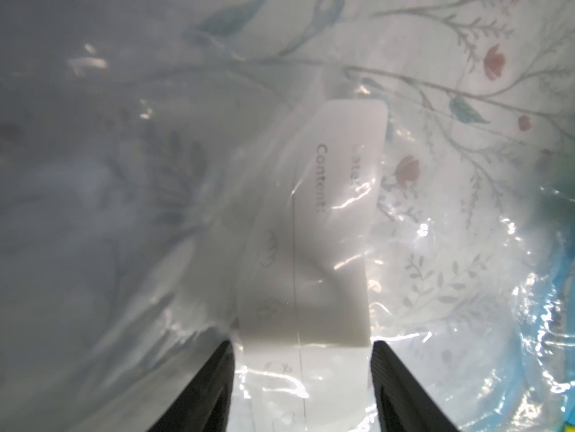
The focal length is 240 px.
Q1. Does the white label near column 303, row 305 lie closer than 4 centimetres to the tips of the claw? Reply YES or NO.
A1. YES

